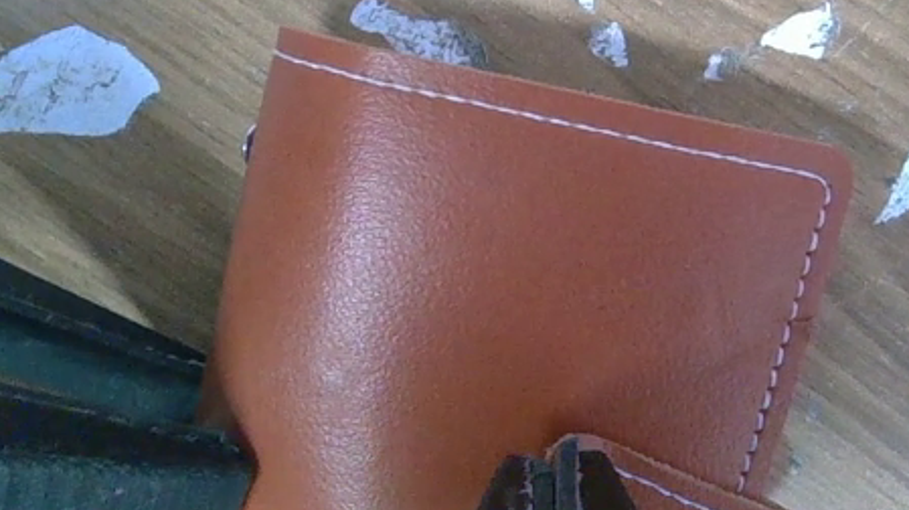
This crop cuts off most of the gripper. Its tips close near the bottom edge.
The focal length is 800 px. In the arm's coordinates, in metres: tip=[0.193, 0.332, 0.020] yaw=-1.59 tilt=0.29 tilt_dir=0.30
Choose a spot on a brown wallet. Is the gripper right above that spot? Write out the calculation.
Brown wallet: pixel (486, 266)
Going straight down, the gripper lands at: (566, 427)
Offset right in the picture ≈ -0.009 m
Offset up in the picture ≈ 0.028 m
Picture right, in the arm's axes = (cos(yaw), sin(yaw)) = (cos(-1.59), sin(-1.59)) = (-0.019, -1.000)
Picture up, in the arm's axes = (-sin(yaw), cos(yaw)) = (1.000, -0.019)
Move = offset right * picture right + offset up * picture up = -0.009 * (-0.019, -1.000) + 0.028 * (1.000, -0.019) = (0.028, 0.008) m
New position = tip + move = (0.193, 0.332) + (0.028, 0.008) = (0.221, 0.340) m
Distance to move = sqrt(0.028^2 + 0.008^2) = 0.029 m
Lined up (within 0.02 m)? 0.029 >= 0.02, so no
